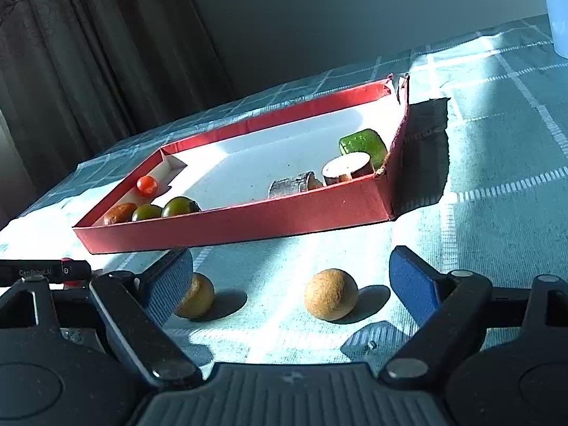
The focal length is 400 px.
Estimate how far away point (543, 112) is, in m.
0.28
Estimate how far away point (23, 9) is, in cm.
93.8
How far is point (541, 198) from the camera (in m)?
0.20
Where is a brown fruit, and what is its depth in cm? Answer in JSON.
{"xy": [332, 291], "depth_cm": 17.8}
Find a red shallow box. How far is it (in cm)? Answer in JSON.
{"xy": [229, 166], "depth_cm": 44.8}
